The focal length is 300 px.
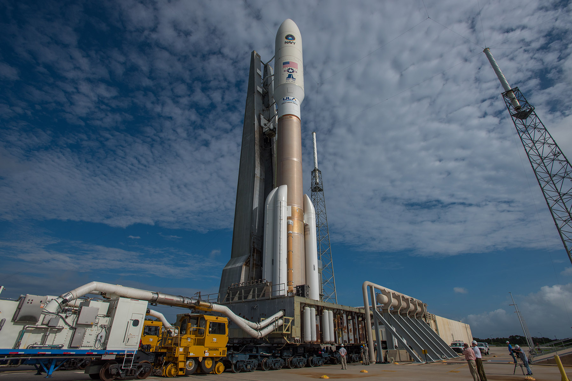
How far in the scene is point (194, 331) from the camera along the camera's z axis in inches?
481

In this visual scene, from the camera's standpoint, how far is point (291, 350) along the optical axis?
57.7ft

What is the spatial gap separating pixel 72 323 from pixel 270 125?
24474mm

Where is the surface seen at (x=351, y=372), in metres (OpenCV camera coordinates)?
(3.02, 8.41, 13.95)

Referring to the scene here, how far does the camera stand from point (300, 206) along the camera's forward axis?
990 inches

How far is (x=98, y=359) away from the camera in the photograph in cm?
1015

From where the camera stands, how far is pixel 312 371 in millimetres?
14500

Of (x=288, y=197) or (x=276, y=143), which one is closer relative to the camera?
(x=288, y=197)

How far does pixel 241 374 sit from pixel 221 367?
924mm

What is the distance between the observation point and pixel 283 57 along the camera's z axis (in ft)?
96.8

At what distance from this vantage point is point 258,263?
2531 cm

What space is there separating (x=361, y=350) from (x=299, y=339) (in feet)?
21.9

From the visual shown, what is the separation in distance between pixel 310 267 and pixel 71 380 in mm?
16119

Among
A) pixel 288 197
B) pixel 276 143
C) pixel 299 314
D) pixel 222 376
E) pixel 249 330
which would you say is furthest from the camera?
pixel 276 143

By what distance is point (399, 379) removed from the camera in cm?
1017

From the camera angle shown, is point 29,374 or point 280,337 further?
point 280,337

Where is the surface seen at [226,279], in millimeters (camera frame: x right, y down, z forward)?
(-4784, 7118, 24078)

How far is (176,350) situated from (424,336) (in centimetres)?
1866

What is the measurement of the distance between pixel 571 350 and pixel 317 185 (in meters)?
27.1

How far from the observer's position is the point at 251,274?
79.8ft

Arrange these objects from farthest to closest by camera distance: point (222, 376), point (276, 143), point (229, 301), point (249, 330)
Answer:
point (276, 143), point (229, 301), point (249, 330), point (222, 376)

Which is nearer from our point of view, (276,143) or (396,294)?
(396,294)

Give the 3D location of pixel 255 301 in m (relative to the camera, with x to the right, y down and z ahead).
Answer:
(-1.93, 7.12, 19.38)
